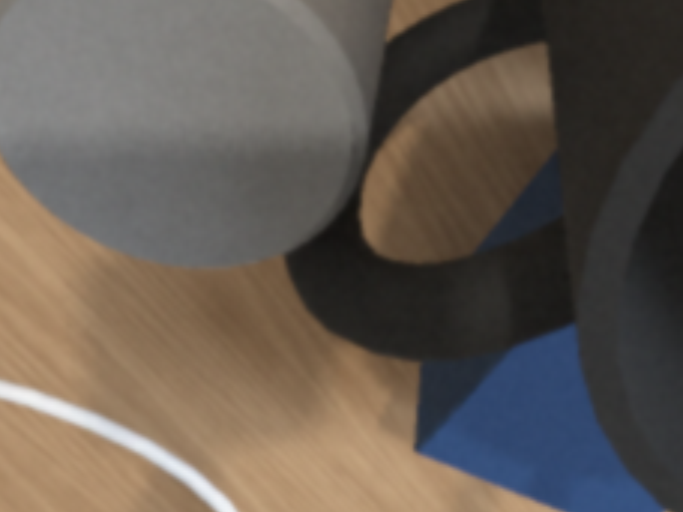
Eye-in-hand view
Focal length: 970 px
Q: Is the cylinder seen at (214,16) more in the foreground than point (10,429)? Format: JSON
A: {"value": true}
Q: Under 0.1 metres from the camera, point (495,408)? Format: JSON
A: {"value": false}
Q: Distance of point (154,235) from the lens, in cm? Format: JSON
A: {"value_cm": 9.7}
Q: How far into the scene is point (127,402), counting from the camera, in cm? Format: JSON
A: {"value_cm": 24.5}
